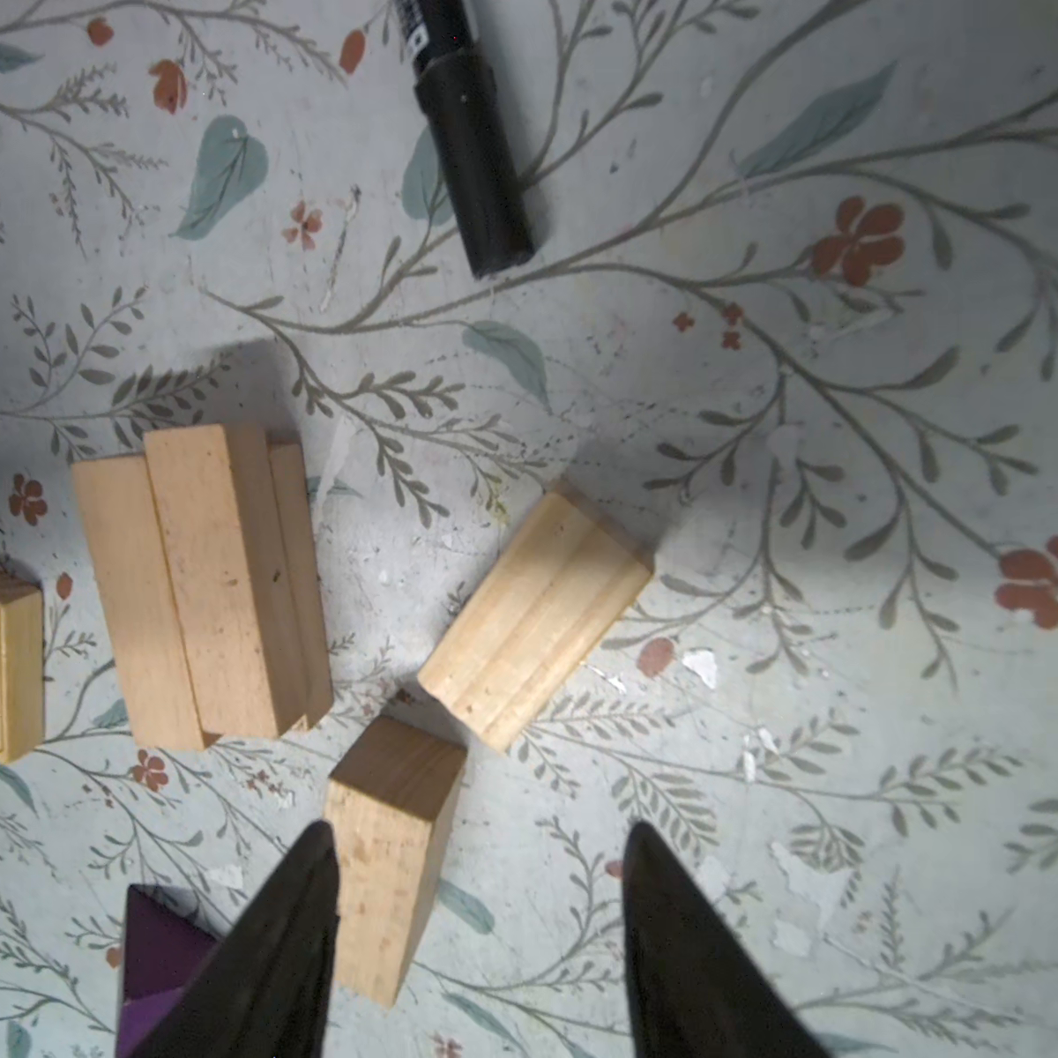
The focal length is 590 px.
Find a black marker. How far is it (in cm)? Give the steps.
Location: (454, 75)
Edges: (434, 139), (501, 122)
Span in the image = √((501 - 434)² + (139 - 122)²) = 69 px
Actual span ≈ 1.4 cm
Distance = focal length × actual span / span in the image = 590 × 1.4 / 69 = 12.0 cm
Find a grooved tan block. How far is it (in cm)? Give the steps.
Location: (572, 570)
Edges: (451, 710), (611, 521)
Span in the image = √((611 - 451)² + (710 - 521)²) = 248 px
Actual span ≈ 6.1 cm
Distance = focal length × actual span / span in the image = 590 × 6.1 / 248 = 14.5 cm
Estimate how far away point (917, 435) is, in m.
0.122
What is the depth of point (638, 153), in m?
0.125
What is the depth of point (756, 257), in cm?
12.3
